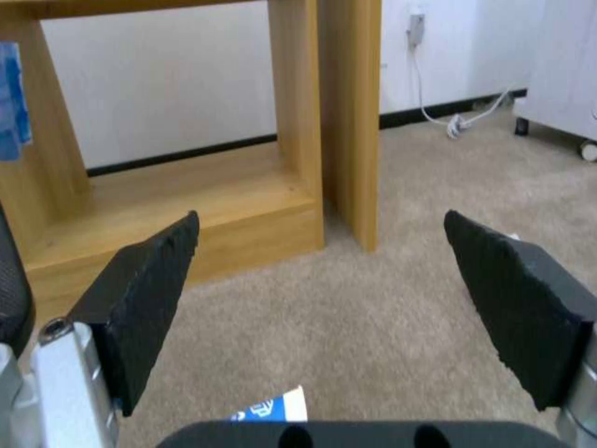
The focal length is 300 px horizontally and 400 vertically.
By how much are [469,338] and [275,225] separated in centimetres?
39.8

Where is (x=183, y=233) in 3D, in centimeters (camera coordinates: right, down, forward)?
(-4.3, 0.3, 11.1)

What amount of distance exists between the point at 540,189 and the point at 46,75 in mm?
1328

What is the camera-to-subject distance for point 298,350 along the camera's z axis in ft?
1.693

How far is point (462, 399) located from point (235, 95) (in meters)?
1.015

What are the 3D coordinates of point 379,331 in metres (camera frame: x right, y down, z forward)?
(0.141, 0.144, 0.531)

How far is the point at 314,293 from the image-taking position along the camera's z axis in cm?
61.9

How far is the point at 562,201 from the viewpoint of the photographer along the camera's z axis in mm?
810

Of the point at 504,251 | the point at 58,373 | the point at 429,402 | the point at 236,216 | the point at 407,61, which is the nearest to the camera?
the point at 58,373

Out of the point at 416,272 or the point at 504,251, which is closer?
the point at 504,251

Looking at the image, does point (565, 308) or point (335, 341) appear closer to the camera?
point (565, 308)

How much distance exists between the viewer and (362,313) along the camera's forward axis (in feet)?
1.863

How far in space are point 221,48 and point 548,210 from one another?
42.13 inches

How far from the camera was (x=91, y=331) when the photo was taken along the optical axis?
0.235ft

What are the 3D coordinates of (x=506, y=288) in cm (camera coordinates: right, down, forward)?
(6.3, 1.5, 9.1)

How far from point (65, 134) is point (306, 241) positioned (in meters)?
0.644

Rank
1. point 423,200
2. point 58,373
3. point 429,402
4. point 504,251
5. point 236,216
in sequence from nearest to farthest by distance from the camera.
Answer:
point 58,373, point 504,251, point 429,402, point 236,216, point 423,200

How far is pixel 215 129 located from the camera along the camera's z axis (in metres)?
1.161

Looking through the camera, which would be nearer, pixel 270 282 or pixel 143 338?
pixel 143 338

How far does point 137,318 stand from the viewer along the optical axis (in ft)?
0.268

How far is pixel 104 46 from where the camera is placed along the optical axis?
0.988 meters

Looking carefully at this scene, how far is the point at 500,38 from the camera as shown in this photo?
1294 mm

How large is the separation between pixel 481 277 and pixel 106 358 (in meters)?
0.113
